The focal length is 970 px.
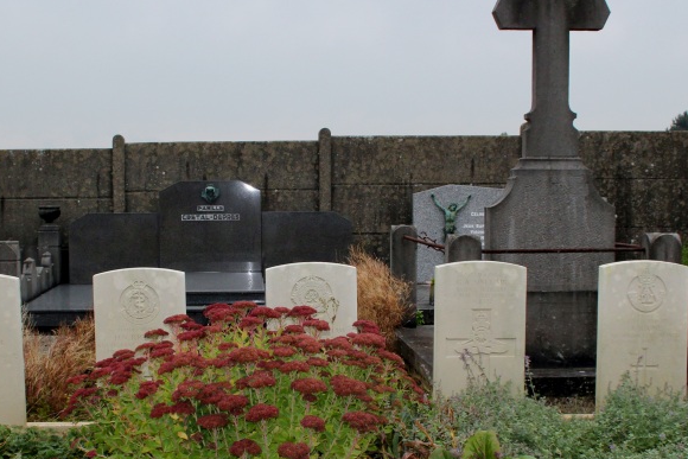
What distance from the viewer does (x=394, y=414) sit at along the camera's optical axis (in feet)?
15.4

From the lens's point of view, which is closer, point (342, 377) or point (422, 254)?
point (342, 377)

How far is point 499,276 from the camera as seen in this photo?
19.3 ft

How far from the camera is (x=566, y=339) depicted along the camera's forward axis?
23.9 feet

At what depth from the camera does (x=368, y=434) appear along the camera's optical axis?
433cm

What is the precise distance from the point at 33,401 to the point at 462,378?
2801mm

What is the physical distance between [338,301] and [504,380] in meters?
1.13

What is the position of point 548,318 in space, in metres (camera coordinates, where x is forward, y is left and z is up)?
(7.29, -1.53, -0.67)

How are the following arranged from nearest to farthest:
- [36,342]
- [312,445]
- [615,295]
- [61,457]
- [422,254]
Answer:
[312,445]
[61,457]
[615,295]
[36,342]
[422,254]

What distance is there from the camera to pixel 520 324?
19.4 feet

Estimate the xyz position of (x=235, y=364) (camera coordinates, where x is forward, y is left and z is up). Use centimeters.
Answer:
(423, 48, -59)

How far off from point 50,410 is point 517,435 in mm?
3222

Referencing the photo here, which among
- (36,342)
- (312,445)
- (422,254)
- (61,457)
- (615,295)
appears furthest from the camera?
(422,254)

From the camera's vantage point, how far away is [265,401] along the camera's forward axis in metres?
4.20

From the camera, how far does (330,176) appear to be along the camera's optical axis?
14364 millimetres

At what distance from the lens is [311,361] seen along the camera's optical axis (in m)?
4.19

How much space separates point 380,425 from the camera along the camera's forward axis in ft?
14.4

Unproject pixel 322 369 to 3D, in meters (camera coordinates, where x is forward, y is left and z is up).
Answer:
(4.53, 0.10, -0.65)

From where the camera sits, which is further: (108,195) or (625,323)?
(108,195)

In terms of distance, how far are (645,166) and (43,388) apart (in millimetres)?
10848

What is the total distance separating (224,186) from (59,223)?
2.91 m

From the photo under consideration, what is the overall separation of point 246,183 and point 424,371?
7.14 m

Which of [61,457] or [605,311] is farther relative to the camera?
[605,311]
